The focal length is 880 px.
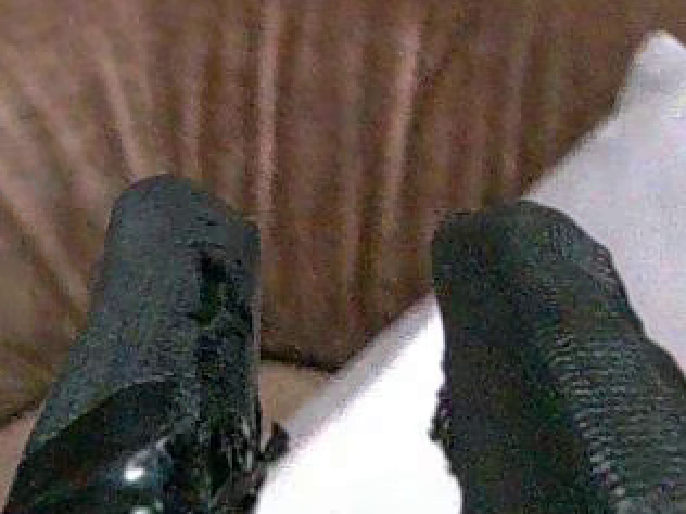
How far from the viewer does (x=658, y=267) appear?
1.250ft

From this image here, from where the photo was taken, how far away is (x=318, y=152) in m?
0.621

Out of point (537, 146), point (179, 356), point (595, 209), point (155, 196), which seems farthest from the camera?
point (537, 146)

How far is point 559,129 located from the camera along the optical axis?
1.839 ft

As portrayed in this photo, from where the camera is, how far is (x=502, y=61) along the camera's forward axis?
0.572 metres

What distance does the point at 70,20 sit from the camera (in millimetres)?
609

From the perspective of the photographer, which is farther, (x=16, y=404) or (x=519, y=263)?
(x=16, y=404)

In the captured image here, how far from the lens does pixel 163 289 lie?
0.073 meters

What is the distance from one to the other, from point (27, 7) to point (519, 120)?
0.352 meters

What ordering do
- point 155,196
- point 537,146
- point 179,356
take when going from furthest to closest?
point 537,146
point 155,196
point 179,356

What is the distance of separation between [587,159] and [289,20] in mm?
253

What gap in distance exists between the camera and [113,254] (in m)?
0.081

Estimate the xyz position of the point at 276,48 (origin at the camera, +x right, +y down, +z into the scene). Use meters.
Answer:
(-0.047, -0.148, 0.613)

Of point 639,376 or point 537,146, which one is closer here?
point 639,376

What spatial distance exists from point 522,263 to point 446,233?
0.70 inches

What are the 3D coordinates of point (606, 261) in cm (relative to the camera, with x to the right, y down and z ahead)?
(2.5, 0.0, 8.7)

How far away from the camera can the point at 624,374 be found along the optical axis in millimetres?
68

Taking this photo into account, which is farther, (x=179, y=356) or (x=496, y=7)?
(x=496, y=7)

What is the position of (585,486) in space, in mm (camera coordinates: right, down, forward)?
(16, 15, 63)

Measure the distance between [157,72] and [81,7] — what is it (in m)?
0.072

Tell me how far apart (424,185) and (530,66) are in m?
0.106

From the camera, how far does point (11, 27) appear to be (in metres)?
0.596

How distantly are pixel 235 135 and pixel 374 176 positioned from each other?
0.346 feet
